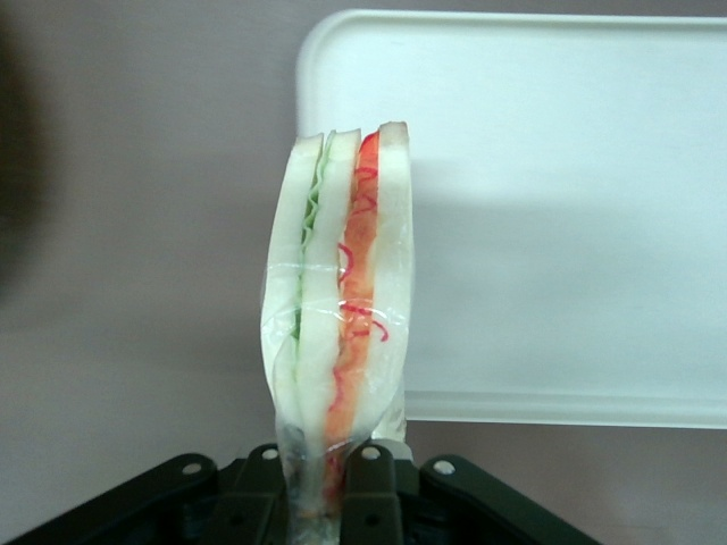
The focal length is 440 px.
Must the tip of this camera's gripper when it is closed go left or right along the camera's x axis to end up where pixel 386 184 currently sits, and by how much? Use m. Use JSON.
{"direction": "right", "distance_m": 0.020}

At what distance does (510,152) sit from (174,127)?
20.7cm

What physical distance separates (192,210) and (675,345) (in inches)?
13.62

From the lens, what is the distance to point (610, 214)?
10.92 inches

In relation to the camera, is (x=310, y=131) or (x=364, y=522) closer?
(x=364, y=522)

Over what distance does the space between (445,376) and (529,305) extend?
0.259 feet

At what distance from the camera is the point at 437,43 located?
0.25m

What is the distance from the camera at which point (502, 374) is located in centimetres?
32.2

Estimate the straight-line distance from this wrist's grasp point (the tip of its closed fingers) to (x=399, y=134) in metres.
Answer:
0.11

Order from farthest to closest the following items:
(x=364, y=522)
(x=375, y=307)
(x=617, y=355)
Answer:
1. (x=617, y=355)
2. (x=375, y=307)
3. (x=364, y=522)

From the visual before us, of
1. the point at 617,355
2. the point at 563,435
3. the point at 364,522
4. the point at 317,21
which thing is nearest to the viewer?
the point at 364,522

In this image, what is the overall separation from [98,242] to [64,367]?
4.32 inches

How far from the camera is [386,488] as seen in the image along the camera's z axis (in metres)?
0.10

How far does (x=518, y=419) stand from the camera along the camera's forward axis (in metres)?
0.33

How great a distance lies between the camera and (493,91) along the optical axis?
0.26 m

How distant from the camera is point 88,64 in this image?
258 millimetres

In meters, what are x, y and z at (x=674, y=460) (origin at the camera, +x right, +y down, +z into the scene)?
(0.243, 0.144, 0.346)

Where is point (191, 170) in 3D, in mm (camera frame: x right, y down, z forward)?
(-111, -68, 279)

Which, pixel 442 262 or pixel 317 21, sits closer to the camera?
pixel 317 21

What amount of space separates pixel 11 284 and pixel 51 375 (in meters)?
0.07

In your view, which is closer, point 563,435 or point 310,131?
point 310,131

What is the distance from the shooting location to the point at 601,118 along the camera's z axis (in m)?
0.26

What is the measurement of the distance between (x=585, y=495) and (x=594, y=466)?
0.03m

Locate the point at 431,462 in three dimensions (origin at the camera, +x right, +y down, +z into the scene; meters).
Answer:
(0.017, 0.047, 0.113)

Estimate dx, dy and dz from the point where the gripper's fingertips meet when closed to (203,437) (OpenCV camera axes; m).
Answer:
(-0.118, 0.075, 0.188)

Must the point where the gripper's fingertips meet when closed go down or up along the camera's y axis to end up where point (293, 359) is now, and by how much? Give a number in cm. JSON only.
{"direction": "up", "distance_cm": 2.8}

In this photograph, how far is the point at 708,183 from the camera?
0.27 meters
